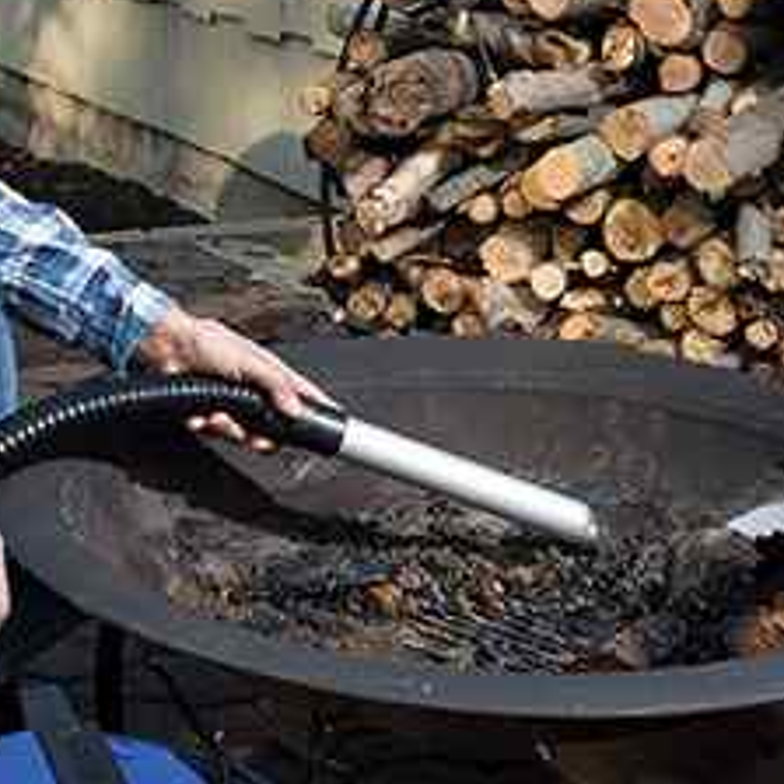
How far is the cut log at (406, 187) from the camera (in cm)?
443.0
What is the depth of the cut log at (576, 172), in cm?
410.9
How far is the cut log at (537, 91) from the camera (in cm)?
419.5
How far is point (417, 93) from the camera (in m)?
4.375
